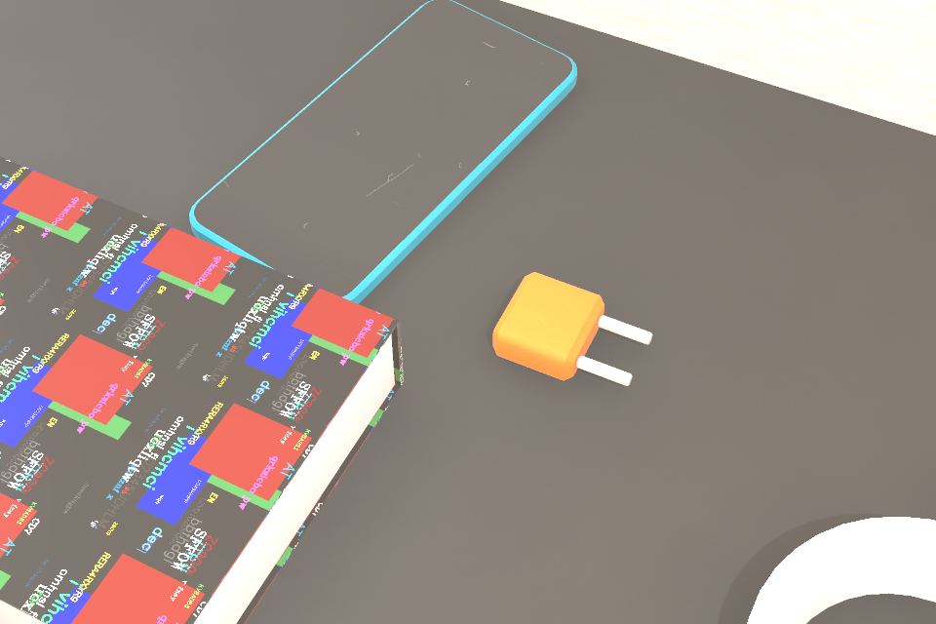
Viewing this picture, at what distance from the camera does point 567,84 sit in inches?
22.14

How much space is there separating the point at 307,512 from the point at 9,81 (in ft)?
0.790

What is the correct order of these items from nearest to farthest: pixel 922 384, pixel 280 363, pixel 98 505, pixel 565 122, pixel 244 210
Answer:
pixel 98 505 < pixel 280 363 < pixel 922 384 < pixel 244 210 < pixel 565 122

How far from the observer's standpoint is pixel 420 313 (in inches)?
19.71

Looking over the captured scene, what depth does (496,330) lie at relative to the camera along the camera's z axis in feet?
1.574

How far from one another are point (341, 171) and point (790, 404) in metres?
0.184

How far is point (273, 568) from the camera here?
1.437ft

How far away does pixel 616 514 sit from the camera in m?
0.451

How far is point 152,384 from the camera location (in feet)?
1.440

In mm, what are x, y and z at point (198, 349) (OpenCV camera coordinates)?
(-85, 12, 447)

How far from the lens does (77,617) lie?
0.391 m

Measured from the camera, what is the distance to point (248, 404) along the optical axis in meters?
0.434

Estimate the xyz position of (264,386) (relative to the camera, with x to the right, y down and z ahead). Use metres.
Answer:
(-0.063, 0.023, 0.438)

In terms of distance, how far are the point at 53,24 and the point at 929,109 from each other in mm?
480

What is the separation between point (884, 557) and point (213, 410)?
0.204 metres

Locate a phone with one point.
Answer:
(386, 150)

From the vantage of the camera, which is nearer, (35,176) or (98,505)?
(98,505)
